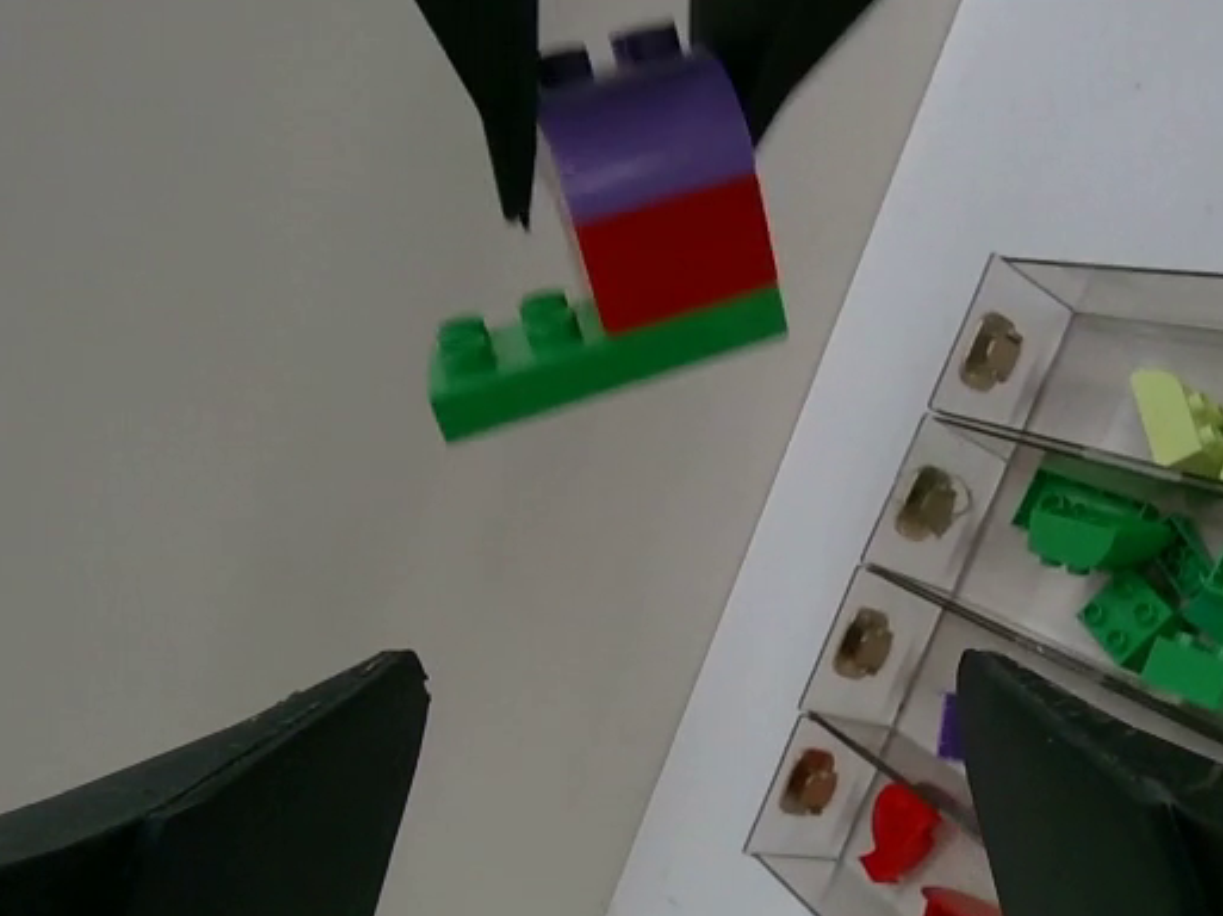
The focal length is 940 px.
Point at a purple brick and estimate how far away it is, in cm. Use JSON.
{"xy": [642, 137], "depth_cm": 14.3}
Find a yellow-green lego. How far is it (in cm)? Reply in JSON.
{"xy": [1186, 425], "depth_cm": 37.4}
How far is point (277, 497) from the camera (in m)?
0.470
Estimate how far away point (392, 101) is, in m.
0.445
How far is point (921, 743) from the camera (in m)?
0.482
